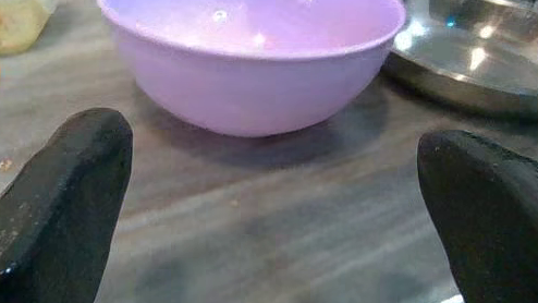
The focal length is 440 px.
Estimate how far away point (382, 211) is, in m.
0.18
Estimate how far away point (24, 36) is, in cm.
27.3
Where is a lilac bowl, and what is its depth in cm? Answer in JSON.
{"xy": [230, 68], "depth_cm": 15.6}
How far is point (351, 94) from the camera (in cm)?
18.7
